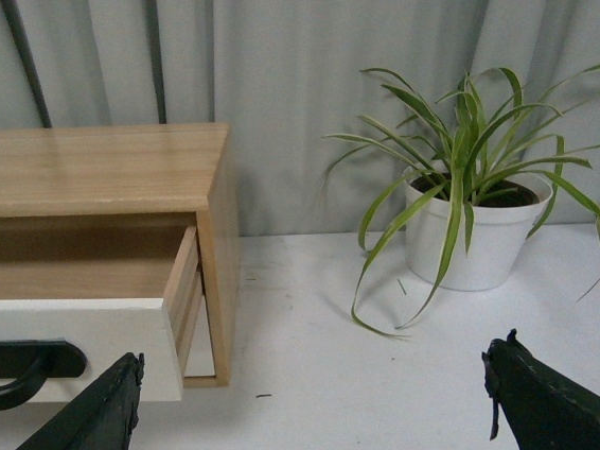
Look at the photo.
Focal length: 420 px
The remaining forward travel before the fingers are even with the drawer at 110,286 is 23 centimetres.
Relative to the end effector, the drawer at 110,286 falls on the left.
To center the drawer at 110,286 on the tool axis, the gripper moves 14 centimetres to the left and 13 centimetres down.
